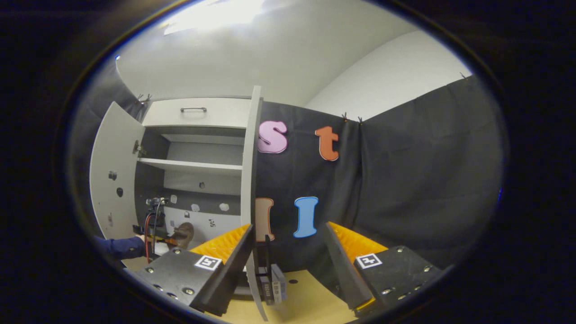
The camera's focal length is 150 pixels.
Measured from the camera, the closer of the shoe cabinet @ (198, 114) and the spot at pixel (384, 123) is the shoe cabinet @ (198, 114).
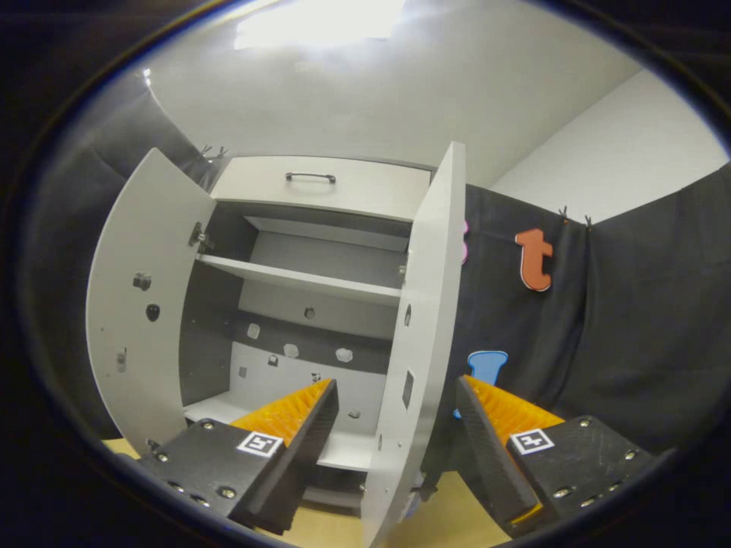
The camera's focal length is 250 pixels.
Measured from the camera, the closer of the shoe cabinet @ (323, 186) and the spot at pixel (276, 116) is the shoe cabinet @ (323, 186).
